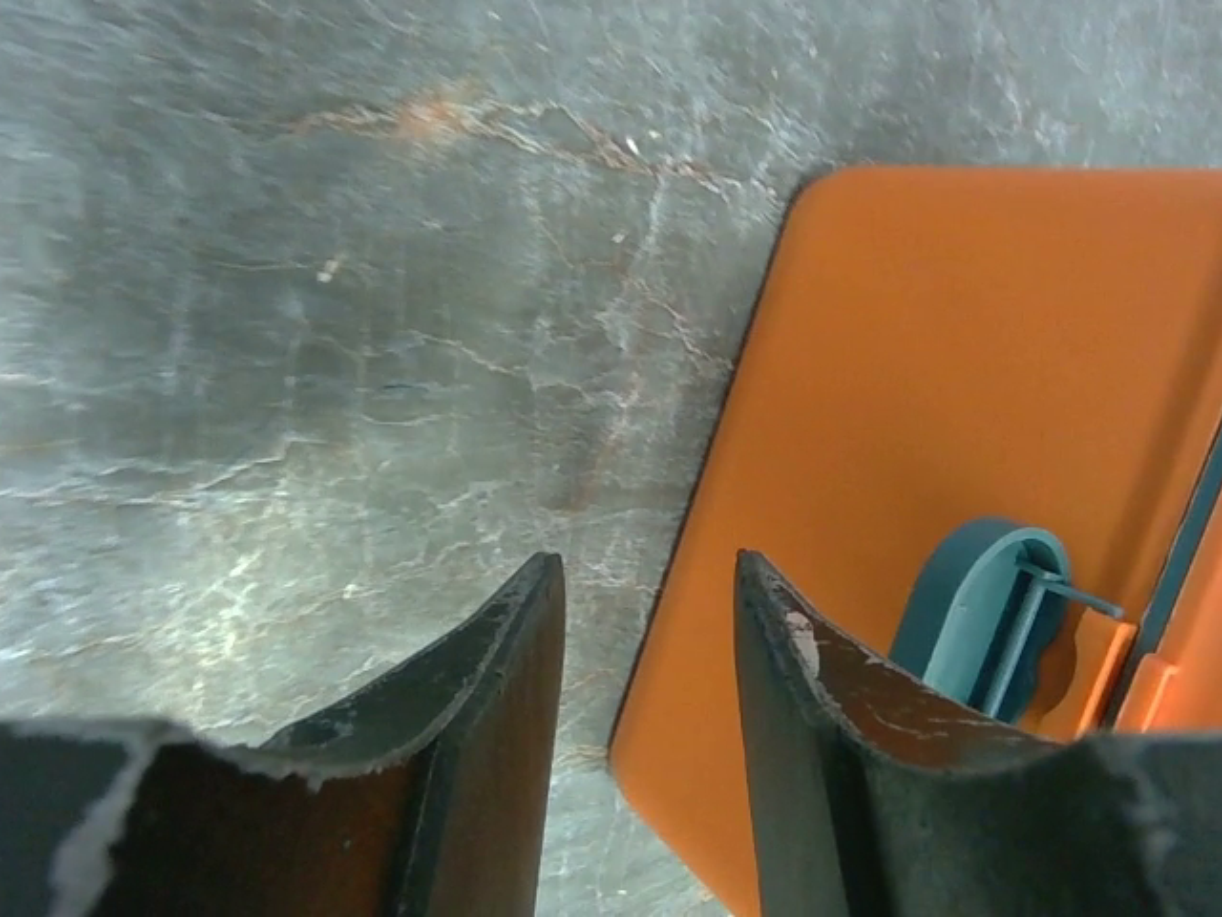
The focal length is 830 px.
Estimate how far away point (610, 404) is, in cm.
21.9
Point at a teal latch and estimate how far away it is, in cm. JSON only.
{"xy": [984, 616], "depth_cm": 15.5}
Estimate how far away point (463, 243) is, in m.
0.181
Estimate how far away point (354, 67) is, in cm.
15.7
